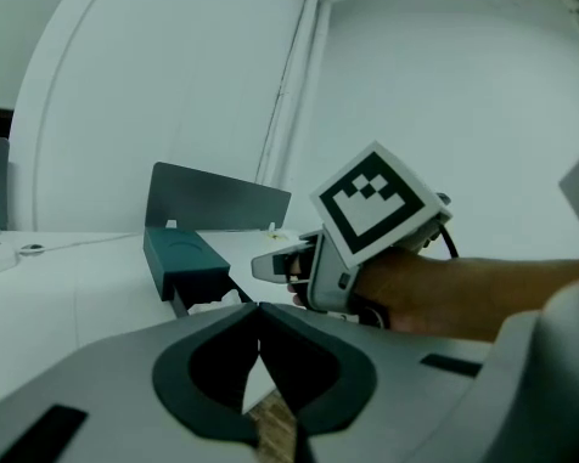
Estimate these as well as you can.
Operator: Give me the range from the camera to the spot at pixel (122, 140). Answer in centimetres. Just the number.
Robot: 41.5
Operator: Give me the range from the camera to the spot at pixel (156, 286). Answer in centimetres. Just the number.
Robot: 33.1
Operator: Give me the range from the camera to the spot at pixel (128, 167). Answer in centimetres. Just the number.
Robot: 46.6
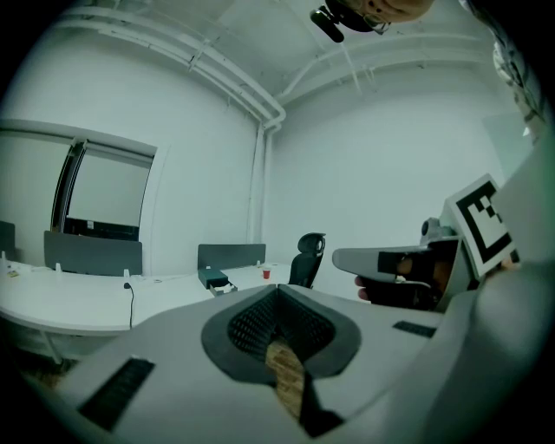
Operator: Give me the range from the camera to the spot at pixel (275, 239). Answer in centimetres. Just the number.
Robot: 168.9
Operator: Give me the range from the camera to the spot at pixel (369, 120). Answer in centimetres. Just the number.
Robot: 113.4
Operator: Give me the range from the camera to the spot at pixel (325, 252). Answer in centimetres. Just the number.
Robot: 131.5
